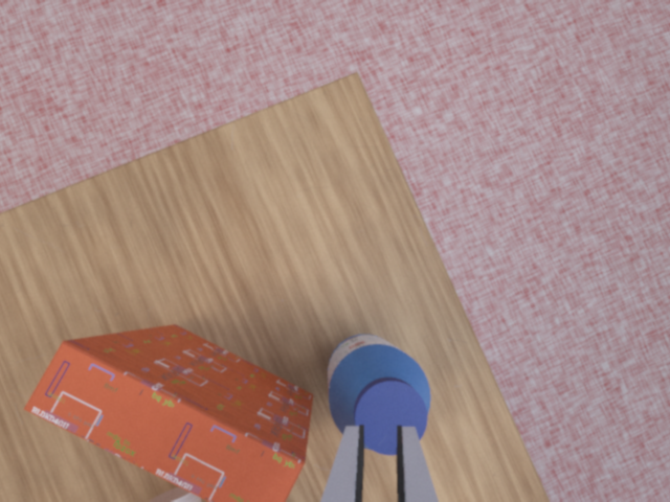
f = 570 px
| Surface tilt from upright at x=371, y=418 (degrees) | 90 |
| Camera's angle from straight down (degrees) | 5 |
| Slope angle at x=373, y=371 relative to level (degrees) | 69 |
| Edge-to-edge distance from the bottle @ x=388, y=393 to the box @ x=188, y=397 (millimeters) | 13 |
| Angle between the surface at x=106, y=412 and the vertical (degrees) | 90 |
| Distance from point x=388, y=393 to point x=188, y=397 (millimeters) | 81 |
